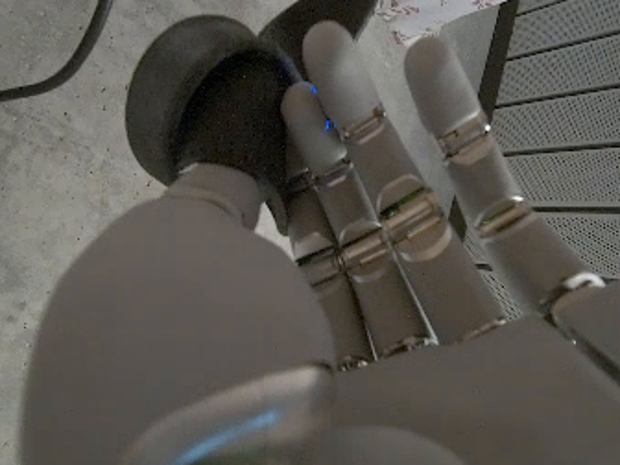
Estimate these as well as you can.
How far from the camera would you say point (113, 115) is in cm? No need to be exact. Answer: ~75 cm
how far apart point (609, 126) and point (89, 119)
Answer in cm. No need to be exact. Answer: ~130 cm
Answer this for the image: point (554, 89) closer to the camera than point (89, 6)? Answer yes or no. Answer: no
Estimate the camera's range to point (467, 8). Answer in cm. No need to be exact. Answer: ~84 cm
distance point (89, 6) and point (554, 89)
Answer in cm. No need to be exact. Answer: ~128 cm
